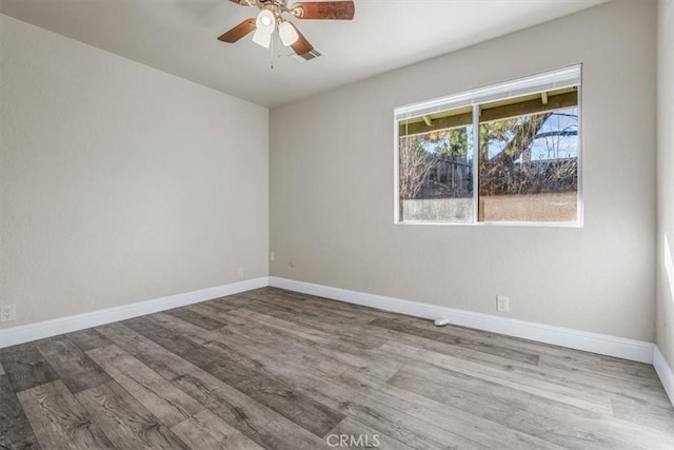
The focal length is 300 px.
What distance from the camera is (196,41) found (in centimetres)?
283

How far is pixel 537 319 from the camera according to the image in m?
2.59

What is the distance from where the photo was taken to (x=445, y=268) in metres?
3.07

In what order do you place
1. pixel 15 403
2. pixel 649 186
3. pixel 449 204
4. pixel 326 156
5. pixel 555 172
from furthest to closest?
1. pixel 326 156
2. pixel 449 204
3. pixel 555 172
4. pixel 649 186
5. pixel 15 403

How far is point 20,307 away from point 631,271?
4.89 meters

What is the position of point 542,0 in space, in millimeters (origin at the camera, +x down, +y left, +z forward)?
(-1672, -1535, 2248)

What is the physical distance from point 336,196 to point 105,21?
274 cm

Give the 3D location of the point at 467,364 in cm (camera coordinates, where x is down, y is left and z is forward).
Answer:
(102, -95, 220)

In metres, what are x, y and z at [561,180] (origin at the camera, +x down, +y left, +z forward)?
(-0.37, -1.90, 2.54)

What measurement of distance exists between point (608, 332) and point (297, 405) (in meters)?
2.40

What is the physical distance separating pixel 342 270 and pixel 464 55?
2.69 metres

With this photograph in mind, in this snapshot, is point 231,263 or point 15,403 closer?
point 15,403

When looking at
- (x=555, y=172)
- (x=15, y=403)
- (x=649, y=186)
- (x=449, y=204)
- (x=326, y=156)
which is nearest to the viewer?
(x=15, y=403)

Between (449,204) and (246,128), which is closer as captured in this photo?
(449,204)

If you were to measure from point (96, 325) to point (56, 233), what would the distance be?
3.12 ft

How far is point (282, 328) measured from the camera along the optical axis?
293 cm

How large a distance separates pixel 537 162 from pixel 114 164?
4087mm

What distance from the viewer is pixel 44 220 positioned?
268 cm

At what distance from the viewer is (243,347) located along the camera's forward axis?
2.51m

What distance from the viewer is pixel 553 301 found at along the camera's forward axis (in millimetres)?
2521

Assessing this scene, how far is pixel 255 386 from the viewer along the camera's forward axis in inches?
76.1

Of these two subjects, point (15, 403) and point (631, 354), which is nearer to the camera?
point (15, 403)

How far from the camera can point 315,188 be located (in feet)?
13.6
